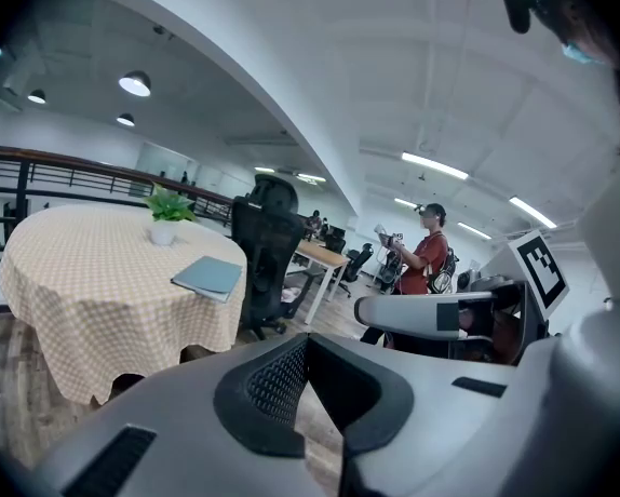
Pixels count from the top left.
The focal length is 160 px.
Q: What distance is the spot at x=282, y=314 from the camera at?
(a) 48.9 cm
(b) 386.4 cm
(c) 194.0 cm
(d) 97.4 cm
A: (d)
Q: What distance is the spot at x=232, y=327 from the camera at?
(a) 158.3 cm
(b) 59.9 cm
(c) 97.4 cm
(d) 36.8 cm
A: (b)
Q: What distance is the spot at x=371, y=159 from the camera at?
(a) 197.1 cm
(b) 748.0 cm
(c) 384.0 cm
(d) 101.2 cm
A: (c)
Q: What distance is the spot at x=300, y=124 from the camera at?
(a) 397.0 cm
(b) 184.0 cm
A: (b)
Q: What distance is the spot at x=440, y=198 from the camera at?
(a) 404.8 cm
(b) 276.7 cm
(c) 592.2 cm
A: (a)
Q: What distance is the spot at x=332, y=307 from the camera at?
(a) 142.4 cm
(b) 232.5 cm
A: (b)
